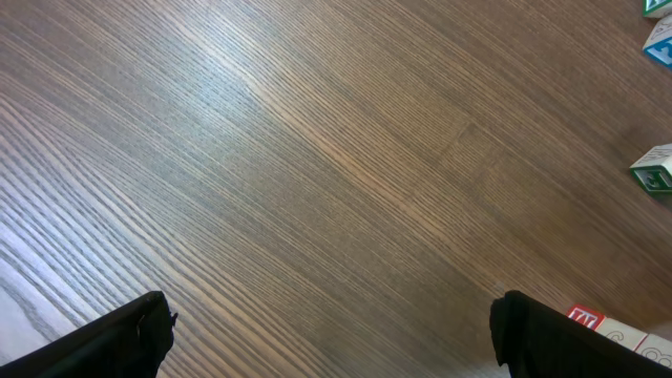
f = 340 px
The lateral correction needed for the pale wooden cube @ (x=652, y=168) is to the right.
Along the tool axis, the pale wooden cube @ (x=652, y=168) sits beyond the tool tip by 7.1 inches.
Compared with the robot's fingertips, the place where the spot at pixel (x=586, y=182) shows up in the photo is higher.
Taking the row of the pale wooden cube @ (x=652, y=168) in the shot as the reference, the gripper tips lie below it.
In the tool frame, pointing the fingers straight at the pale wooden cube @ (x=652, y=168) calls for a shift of 10.0 inches to the right and 1.3 inches down.
